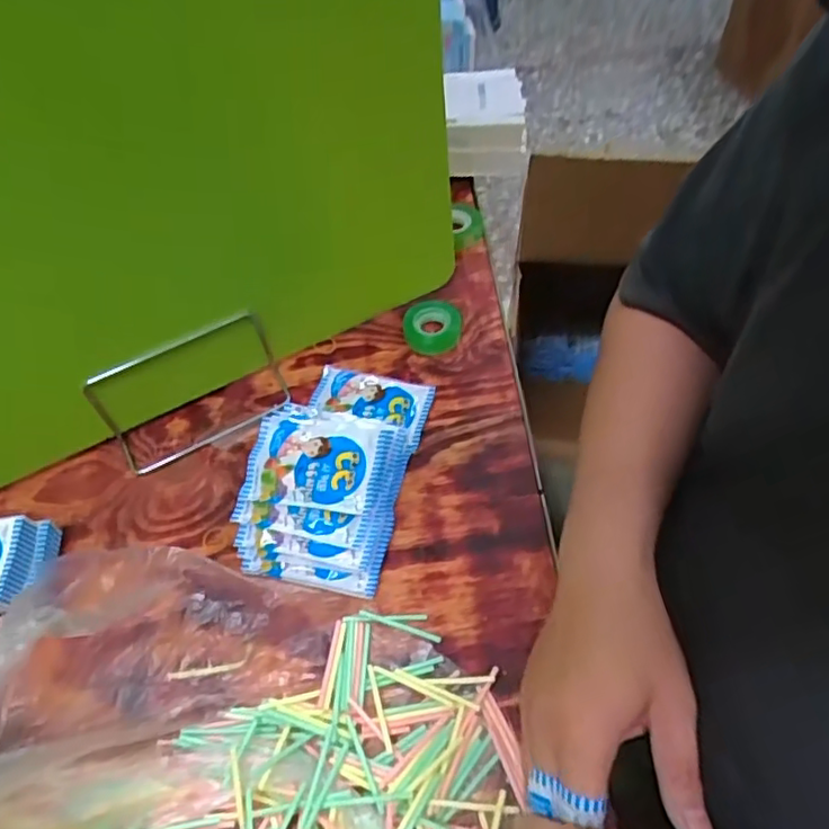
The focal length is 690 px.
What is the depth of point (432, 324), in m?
0.615
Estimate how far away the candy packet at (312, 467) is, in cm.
52.6
